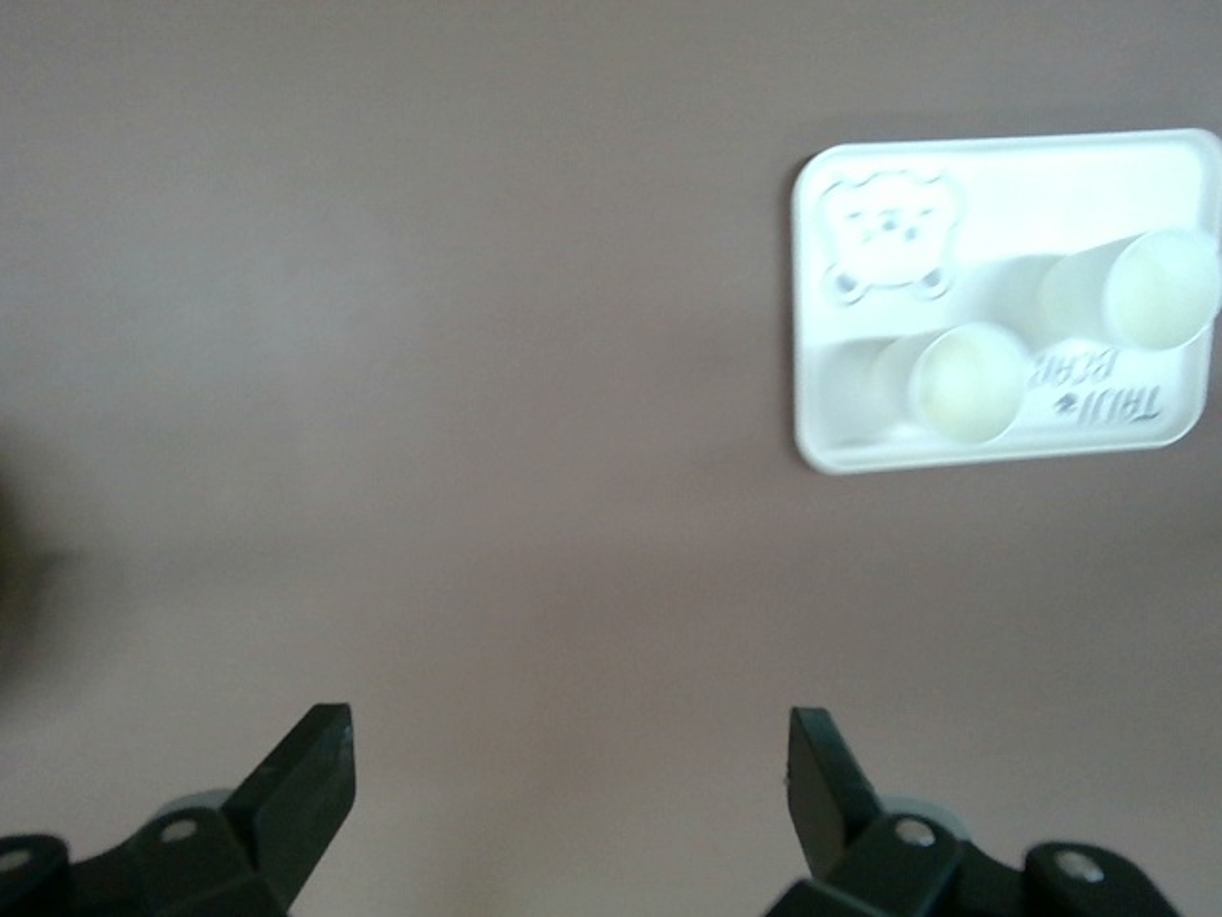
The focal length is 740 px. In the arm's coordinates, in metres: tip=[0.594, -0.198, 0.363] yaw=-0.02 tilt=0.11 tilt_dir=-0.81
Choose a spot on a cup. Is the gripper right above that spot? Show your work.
Cup: at (957, 381)
Spot straight below the gripper: (561, 469)
Offset right in the image ≈ 0.252 m
Offset up in the image ≈ 0.059 m
Image right, in the arm's axes = (cos(yaw), sin(yaw)) = (cos(-0.02), sin(-0.02)) = (1.000, -0.020)
Image up, in the arm's axes = (-sin(yaw), cos(yaw)) = (0.020, 1.000)
Move = offset right × image right + offset up × image up = 0.252 × (1.000, -0.020) + 0.059 × (0.020, 1.000) = (0.253, 0.054) m
New position = tip + move = (0.594, -0.198) + (0.253, 0.054) = (0.847, -0.144) m
Distance to move = √(0.253² + 0.054²) = 0.259 m
Lined up (within 0.02 m)? 0.259 ≥ 0.02, so no
